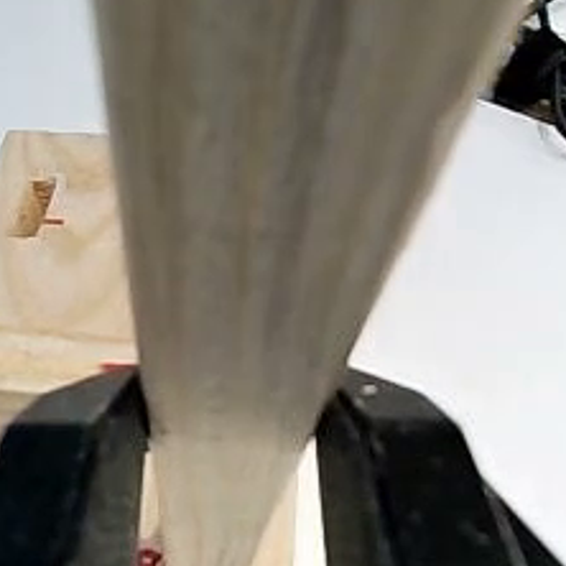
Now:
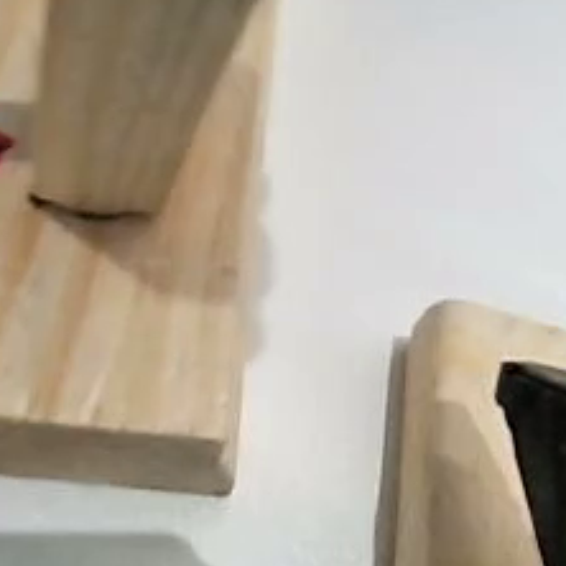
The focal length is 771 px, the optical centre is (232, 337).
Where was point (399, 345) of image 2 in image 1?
out of view
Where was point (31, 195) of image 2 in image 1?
out of view
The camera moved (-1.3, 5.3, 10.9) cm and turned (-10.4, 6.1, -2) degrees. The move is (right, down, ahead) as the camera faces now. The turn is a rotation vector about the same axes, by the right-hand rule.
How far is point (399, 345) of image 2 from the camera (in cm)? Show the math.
Same point in image 1: out of view, so can't triangulate
Depth ~ 13.5 cm
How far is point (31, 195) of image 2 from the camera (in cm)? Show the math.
Same point in image 1: out of view, so can't triangulate
Depth ~ 12.2 cm
